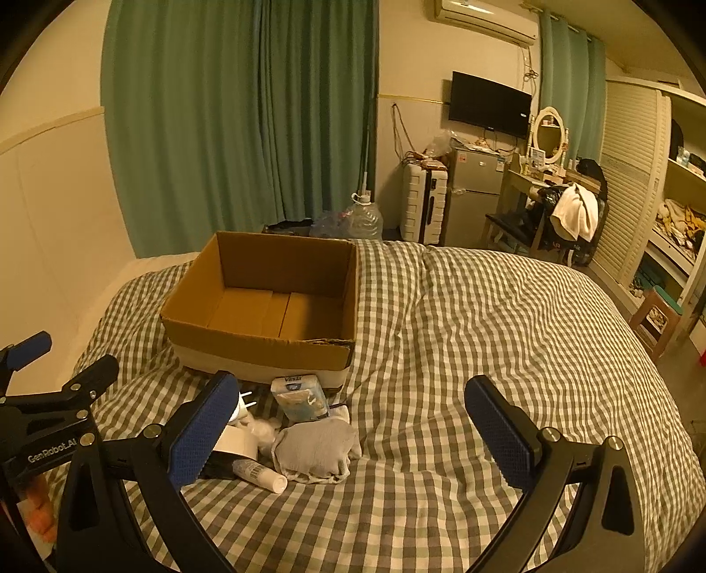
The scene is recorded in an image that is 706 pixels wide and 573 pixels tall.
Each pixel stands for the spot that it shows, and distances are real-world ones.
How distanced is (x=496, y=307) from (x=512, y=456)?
1.505ft

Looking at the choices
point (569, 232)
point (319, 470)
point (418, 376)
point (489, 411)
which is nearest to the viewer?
point (489, 411)

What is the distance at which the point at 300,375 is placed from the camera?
1.039ft

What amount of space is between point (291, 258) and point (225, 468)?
1.071ft

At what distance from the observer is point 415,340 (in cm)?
43.5

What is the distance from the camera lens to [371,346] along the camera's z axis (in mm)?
426

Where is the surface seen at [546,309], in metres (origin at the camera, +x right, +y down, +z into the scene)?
(0.400, -0.002, 0.467)

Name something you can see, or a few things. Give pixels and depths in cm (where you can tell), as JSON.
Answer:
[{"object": "suitcase", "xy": [422, 203]}, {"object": "water jug", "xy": [364, 218]}, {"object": "blue tissue pack", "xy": [300, 397], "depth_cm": 30.2}, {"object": "small white bottle", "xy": [260, 474]}, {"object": "checkered duvet", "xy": [486, 331], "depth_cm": 43.3}]

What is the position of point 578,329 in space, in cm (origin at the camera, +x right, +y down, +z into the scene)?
(47.3, 4.0, 43.3)

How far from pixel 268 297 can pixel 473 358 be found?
358mm

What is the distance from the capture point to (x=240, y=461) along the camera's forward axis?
0.872 ft

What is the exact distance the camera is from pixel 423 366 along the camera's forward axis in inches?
15.58

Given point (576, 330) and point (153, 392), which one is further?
point (576, 330)

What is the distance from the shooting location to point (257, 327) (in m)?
0.415

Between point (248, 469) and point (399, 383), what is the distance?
23.5 cm

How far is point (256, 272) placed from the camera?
1.486ft

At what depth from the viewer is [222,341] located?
0.286m
